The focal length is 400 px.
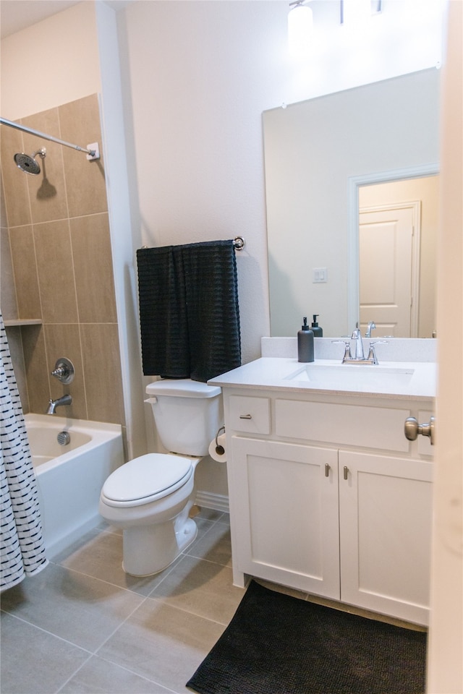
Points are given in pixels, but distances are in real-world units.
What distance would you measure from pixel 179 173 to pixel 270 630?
6.61 feet

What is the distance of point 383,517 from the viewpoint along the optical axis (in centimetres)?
130

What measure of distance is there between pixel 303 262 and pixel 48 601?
1.78 meters

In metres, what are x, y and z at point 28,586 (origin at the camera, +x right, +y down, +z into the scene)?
(-0.86, 1.02, 1.69)

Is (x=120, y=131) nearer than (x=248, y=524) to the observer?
No

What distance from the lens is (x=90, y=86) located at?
2023 mm

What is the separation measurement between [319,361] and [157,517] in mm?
938

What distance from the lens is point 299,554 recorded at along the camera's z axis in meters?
1.45

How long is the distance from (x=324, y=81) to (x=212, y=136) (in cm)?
55

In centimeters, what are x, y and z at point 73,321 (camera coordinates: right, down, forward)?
(-90, -15, 228)

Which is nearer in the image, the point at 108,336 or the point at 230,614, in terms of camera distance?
the point at 230,614

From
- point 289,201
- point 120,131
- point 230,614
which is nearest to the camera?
point 230,614

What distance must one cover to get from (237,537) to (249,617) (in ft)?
0.87

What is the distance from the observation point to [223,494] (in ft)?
7.13

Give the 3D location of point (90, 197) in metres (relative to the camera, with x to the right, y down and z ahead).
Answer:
(-0.75, -0.79, 2.11)

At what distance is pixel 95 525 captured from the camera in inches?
83.4

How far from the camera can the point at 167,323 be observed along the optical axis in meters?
2.03

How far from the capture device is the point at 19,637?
56.4 inches

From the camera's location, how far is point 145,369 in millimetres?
2135

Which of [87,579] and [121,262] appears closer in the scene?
[87,579]

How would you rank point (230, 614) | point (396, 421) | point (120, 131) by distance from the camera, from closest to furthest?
point (396, 421)
point (230, 614)
point (120, 131)

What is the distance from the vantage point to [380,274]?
1.66m

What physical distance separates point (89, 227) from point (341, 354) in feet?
4.82
